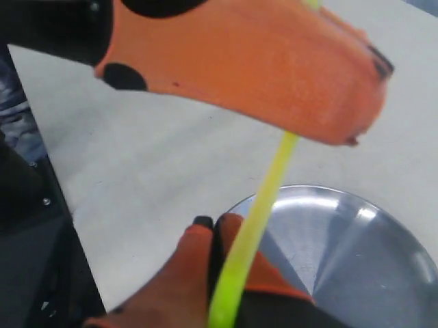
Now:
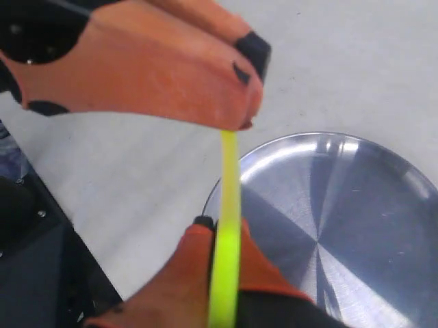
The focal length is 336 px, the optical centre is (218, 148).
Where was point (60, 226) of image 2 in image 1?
[60, 218]
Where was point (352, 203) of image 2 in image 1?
[355, 268]
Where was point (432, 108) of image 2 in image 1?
out of view
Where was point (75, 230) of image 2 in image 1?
[73, 226]
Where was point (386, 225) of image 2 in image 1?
[385, 298]
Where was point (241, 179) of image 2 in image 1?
hidden
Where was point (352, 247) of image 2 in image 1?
[347, 313]
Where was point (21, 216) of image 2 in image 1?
[26, 199]
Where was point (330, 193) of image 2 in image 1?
[335, 253]
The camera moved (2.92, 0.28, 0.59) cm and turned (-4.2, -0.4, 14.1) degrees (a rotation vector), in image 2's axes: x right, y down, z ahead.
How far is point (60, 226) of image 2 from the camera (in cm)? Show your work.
In image 1: (60, 218)
Lens distortion: small
Corrected for the turn = (60, 218) rotated by (4.2, 0.4, -14.1) degrees = (84, 228)
Shift in x = 84 - 60 = 24 px
Pixels from centre = 84 - 218 = -134 px
Depth = (focal length · move right - pixels from centre · move ahead) / shift = (336 · 2.92 - (-134) · 0.59) / 24 = (981.12 - (-79.06)) / 24 = 1060.18 / 24 = 44.2 cm
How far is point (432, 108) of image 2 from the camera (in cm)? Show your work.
In image 1: out of view, so can't triangulate
Estimated depth ≈ 40.3 cm
